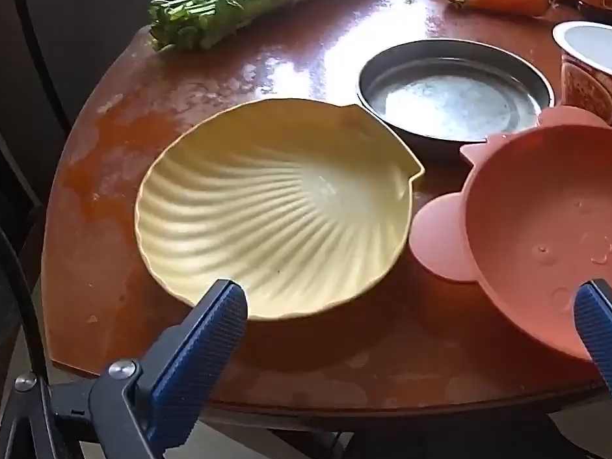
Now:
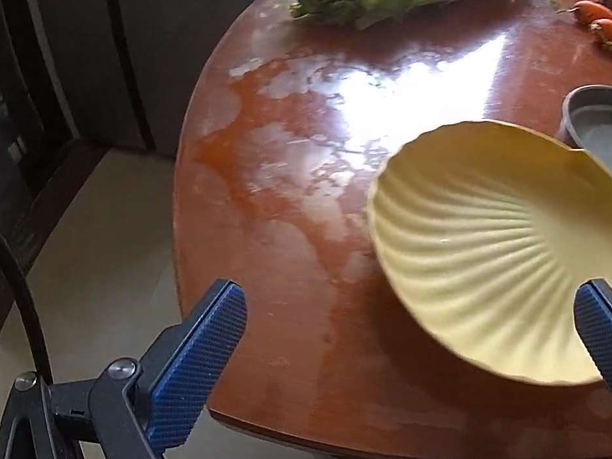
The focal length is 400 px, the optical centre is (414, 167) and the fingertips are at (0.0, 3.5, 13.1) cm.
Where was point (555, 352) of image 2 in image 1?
[298, 291]
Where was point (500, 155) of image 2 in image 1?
[279, 126]
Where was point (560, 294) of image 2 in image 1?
[314, 241]
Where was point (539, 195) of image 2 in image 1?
[316, 155]
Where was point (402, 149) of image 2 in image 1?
[182, 139]
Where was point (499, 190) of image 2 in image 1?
[277, 159]
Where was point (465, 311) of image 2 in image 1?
[216, 265]
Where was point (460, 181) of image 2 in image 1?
[239, 157]
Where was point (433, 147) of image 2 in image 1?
[213, 132]
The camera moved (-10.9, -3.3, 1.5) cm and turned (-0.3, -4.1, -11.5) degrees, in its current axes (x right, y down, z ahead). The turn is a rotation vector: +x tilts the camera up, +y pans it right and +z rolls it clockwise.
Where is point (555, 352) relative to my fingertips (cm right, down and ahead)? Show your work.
Match in image 1: (298, 291)
Lens distortion: too large to triangulate
Estimated depth ≈ 14.7 cm
Right of the camera ≈ 5.9 cm
Down from the camera ≈ 7.7 cm
Offset = (right, down, depth) − fingertips = (5.9, 7.7, 14.7) − (0.0, 3.5, 13.1) = (5.9, 4.2, 1.6) cm
Between the fingers? no
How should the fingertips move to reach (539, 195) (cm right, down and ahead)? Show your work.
Match in image 1: (316, 155)
Lens distortion: small
With the camera's turn undone = (316, 155) rotated by (0.3, 4.1, 11.5) degrees = (350, 137)
Shift in x = 350 − 539 = -189 px
Pixels from centre = 350 − 414 = -64 px
Depth = (focal length × move right − pixels from centre × move ahead) / shift = (400 × (-10.9) − (-64) × 1.5) / (-189) = (-4360 − (-96)) / (-189) = -4264 / (-189) = 22.6 cm
Right of the camera ≈ 7.3 cm
Down from the camera ≈ 1.6 cm
Offset = (right, down, depth) − fingertips = (7.3, 1.6, 22.6) − (0.0, 3.5, 13.1) = (7.3, -1.9, 9.5) cm
Between the fingers? no
